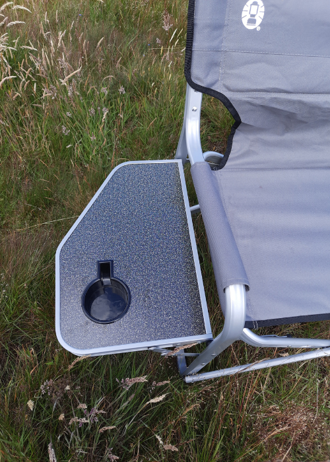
Operator: How far from the padded armrest seen at (217, 230) is the spot at (120, 346)? Use mm. Roughly is fine. Leave out the unit.
Robot: 265
Operator: Kindly provide the distance between the speckled table surface seen at (137, 260) and the spot at (325, 285). Use mm. Roughly is fine. Leave out the unit.
Robot: 377
Operator: Estimate depth: the speckled table surface. Use mm. Roughly is fine. Leave out the unit.
Robot: 818
Operator: In the actual world, the spot at (261, 88) is how far from the cup holder seen at (105, 296)? Use mm. Roughly is fine. Leave out the unit.
Robot: 543
